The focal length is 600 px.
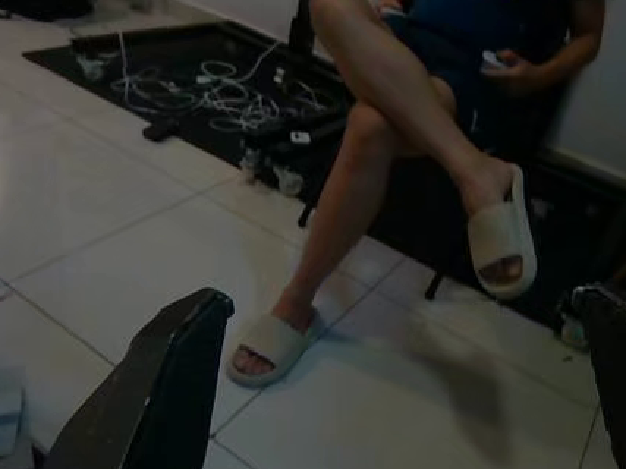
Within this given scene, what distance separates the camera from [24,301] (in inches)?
46.16

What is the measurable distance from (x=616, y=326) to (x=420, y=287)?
133.1cm

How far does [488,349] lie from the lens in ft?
4.150

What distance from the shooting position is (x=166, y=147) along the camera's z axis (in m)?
1.746

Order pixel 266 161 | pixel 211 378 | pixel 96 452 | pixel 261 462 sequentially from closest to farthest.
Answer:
pixel 96 452
pixel 211 378
pixel 261 462
pixel 266 161

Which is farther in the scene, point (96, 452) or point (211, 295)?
point (211, 295)

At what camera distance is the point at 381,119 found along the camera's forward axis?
994 mm

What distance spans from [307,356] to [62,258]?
557 mm

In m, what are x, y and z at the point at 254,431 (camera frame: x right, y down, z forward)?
(-0.095, 0.328, 1.005)

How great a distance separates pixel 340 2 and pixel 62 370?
0.780m

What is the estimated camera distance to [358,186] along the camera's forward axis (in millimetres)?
1030

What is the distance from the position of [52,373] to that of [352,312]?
1.924ft

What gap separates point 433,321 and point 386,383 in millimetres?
229

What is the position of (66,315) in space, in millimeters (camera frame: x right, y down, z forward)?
(-459, 152, 1159)

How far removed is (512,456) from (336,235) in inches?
19.97

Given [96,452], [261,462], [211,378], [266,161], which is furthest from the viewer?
[266,161]

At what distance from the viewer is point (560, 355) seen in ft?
4.206

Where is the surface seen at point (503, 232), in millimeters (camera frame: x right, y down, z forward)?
(286, -3, 873)

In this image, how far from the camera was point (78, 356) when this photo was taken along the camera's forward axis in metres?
1.080

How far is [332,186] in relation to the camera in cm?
106.6

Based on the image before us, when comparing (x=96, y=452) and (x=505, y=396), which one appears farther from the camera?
(x=505, y=396)

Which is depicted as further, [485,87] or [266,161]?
[266,161]

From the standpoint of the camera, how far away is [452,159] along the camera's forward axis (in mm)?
953
